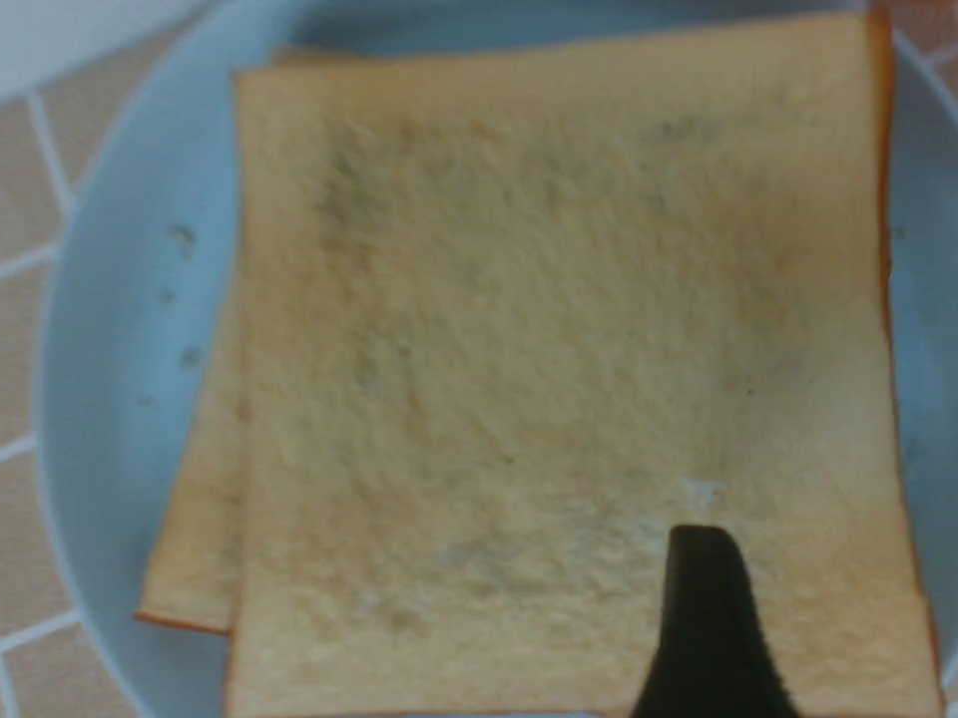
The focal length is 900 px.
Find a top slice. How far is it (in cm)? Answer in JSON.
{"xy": [543, 350], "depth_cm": 15.4}
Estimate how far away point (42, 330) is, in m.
0.175
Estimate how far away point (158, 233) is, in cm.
18.2
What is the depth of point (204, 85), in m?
0.178
